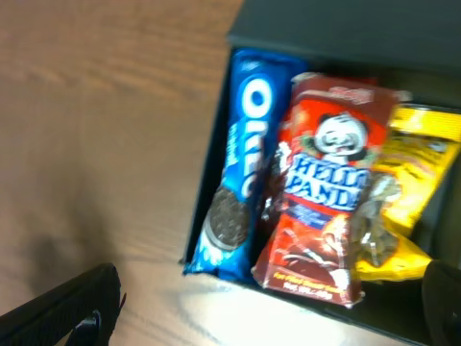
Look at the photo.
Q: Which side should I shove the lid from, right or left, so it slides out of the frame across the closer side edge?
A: left
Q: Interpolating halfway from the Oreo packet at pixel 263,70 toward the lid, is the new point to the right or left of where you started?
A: right
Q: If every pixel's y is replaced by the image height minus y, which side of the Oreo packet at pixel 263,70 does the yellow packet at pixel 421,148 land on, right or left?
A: right
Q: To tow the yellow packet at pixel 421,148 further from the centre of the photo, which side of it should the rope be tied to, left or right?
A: right
